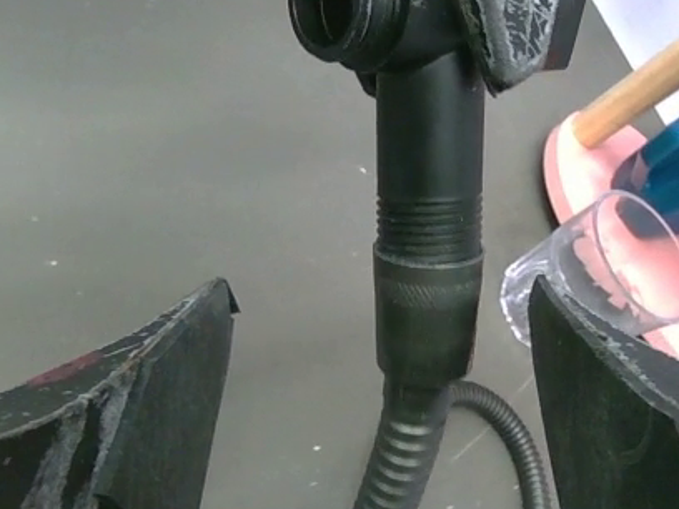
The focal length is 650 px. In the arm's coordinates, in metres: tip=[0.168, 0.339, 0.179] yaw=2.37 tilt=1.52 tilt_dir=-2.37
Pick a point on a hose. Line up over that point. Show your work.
Hose: pixel (411, 416)
Going straight down, the gripper lands at: (382, 295)
Gap right in the picture ≈ 0.002 m
Gap up in the picture ≈ -0.030 m
Picture right, in the arm's axes = (cos(yaw), sin(yaw)) = (cos(2.37), sin(2.37)) = (-0.717, 0.697)
Picture up, in the arm's axes = (-sin(yaw), cos(yaw)) = (-0.697, -0.717)
Move = gap right × picture right + gap up × picture up = 0.002 × (-0.717, 0.697) + (-0.030) × (-0.697, -0.717) = (0.019, 0.023) m
Target = tip + move = (0.168, 0.339) + (0.019, 0.023) = (0.187, 0.362) m
Length of the move = √(0.019² + 0.023²) = 0.030 m
Lined up before the move (within 0.02 m)? 0.030 ≥ 0.02, so no
